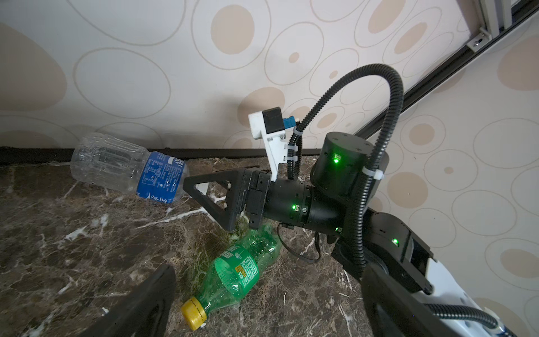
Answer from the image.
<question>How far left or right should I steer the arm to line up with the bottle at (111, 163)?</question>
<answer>Roughly 19.2 centimetres to the left for the bottle at (111, 163).</answer>
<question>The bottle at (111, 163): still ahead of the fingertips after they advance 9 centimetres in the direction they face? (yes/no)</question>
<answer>yes</answer>
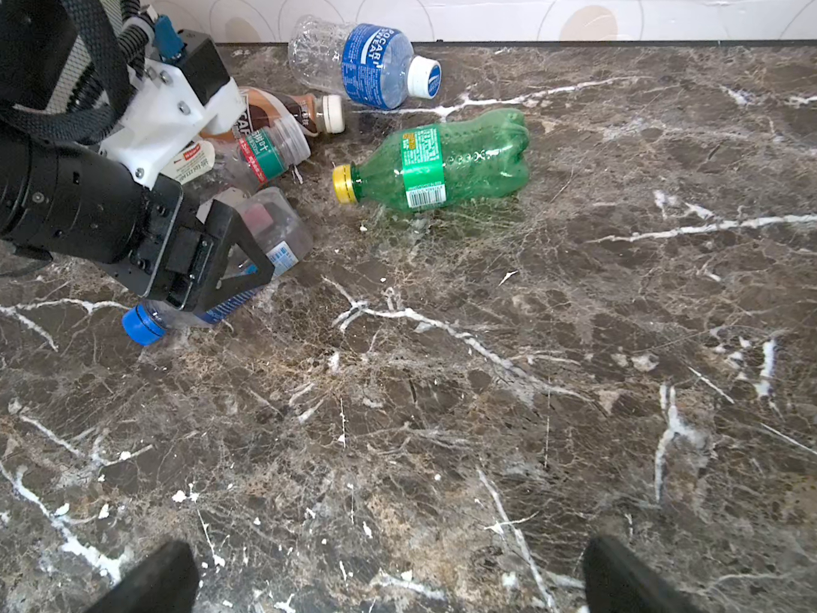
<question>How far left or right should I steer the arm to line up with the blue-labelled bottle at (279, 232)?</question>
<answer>Roughly 8.9 centimetres to the left for the blue-labelled bottle at (279, 232).</answer>
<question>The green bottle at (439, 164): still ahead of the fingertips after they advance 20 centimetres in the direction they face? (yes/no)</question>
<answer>yes</answer>
